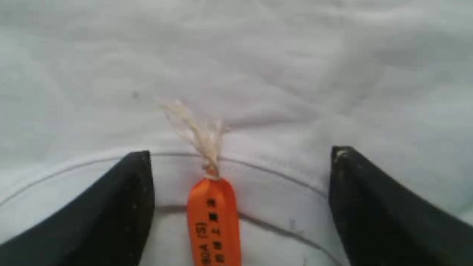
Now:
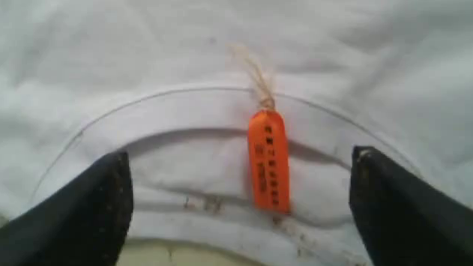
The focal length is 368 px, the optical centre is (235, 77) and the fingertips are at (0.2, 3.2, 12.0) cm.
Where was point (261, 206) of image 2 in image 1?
out of view
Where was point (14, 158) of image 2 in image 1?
out of view
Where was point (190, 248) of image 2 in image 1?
out of view
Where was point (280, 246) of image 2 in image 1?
out of view
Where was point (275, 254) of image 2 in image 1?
out of view
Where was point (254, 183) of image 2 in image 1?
out of view
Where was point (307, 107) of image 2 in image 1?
[255, 172]
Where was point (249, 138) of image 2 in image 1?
[188, 215]
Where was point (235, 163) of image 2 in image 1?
[171, 248]
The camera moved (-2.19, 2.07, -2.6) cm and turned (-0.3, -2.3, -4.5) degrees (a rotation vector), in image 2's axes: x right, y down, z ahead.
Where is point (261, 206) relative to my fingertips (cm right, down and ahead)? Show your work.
Same point in image 1: out of view, so can't triangulate
Depth by eye ≈ 15.8 cm
Right of the camera = (x - centre x) × depth / focal length = (261 - 235) × 15.8 / 368 = 1.1 cm
Down from the camera = (y - centre y) × depth / focal length = (206 - 77) × 15.8 / 368 = 5.5 cm
Offset = (right, down, depth) - fingertips = (1.1, 5.5, 15.8) - (0.2, 3.2, 12.0) = (0.9, 2.3, 3.8) cm
Between the fingers? no
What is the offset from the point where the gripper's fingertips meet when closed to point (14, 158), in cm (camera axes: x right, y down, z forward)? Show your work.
Same point in image 1: out of view, so can't triangulate
Depth by eye ≈ 17.6 cm
Right of the camera ≈ -10.4 cm
Down from the camera ≈ 3.8 cm
Offset = (right, down, depth) - fingertips = (-10.4, 3.8, 17.6) - (0.2, 3.2, 12.0) = (-10.6, 0.6, 5.6) cm
Between the fingers? no
